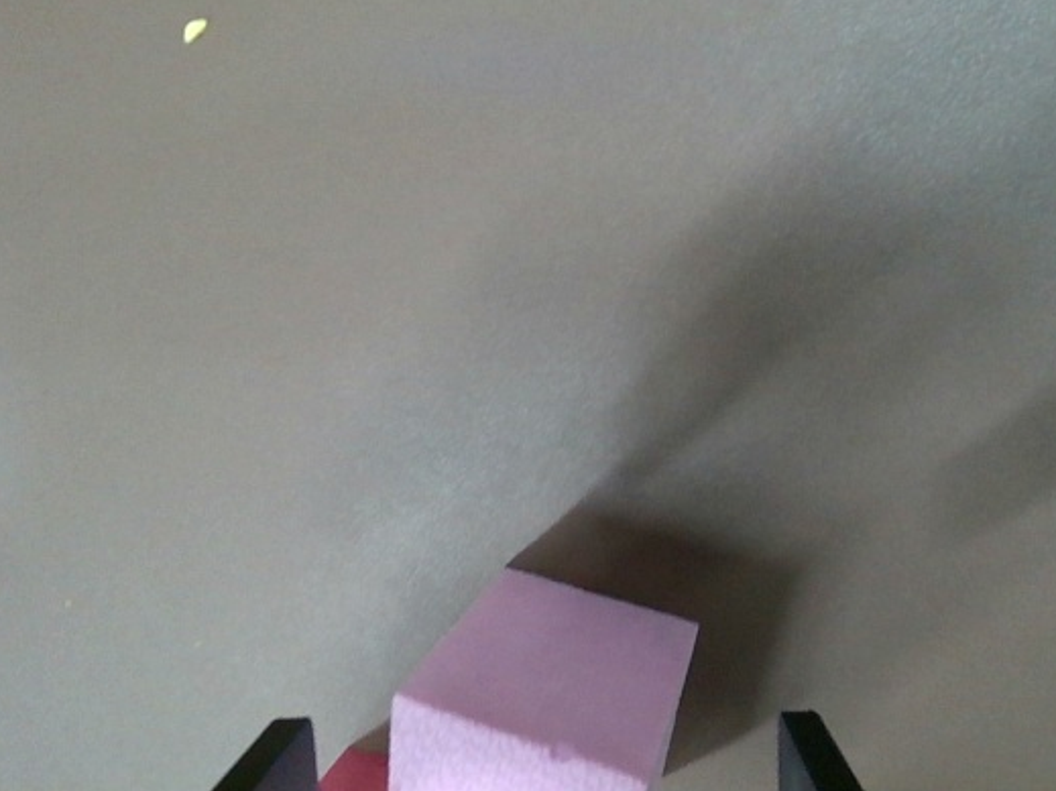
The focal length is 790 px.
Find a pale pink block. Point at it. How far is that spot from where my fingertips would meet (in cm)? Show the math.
Where the fingertips would meet: at (548, 724), depth ≈ 16.4 cm
Pale pink block: at (536, 714), depth ≈ 17.8 cm
Ahead = object depth − fingertip depth = 17.8 − 16.4 = 1.4 cm
Right of the fingertips ≈ -0.4 cm
Down from the fingertips ≈ 0.3 cm
Total distance = √(ahead² + right² + down²) = √(1.4² + (-0.4)² + 0.3²) = 1.5 cm
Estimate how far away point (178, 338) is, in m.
0.236
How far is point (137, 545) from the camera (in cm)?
27.1
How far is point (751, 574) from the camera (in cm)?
21.0
